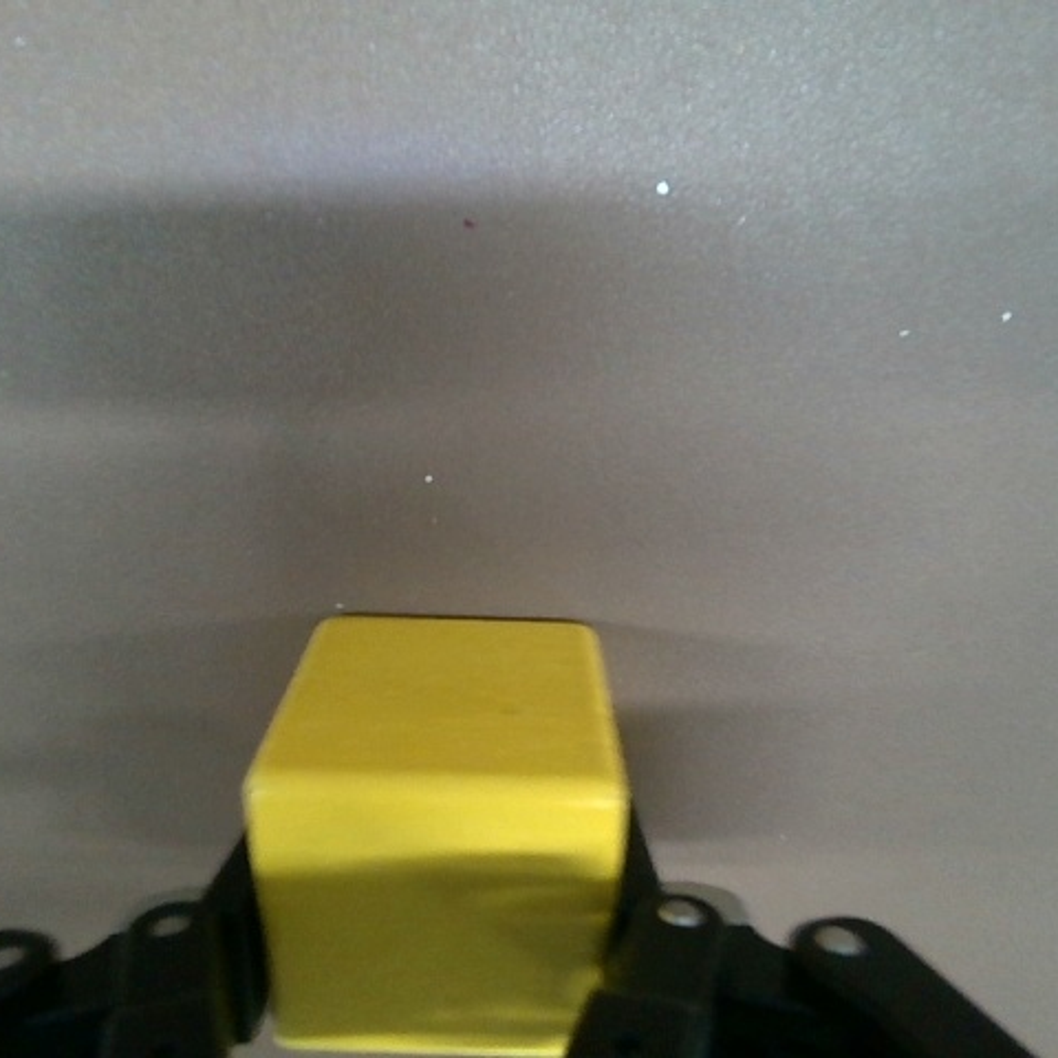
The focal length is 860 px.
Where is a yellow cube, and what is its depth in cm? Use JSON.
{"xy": [437, 794], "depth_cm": 11.7}
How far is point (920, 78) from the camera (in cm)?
12.3
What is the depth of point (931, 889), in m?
0.176
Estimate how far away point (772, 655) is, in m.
0.158
